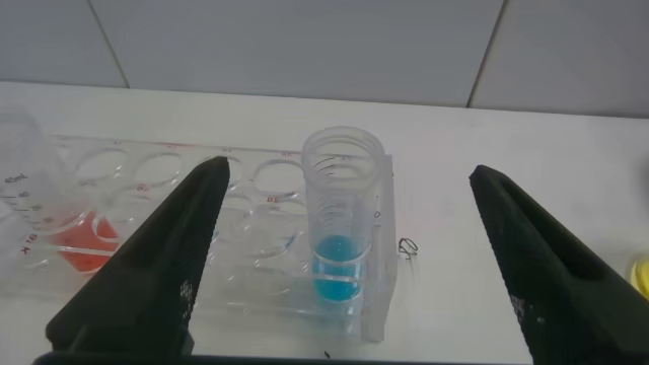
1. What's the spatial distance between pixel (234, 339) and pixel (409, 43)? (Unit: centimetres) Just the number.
29.9
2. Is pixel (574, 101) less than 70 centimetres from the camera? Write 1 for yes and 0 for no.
1
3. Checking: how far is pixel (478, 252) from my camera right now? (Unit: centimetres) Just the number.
23.3
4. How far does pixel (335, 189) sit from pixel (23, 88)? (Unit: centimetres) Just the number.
48.4
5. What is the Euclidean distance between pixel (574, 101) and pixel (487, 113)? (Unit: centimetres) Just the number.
8.8
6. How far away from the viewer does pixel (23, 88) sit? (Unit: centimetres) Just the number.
40.5
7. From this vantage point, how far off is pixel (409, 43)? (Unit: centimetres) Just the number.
32.3
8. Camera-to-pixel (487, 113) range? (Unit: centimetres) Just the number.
35.7
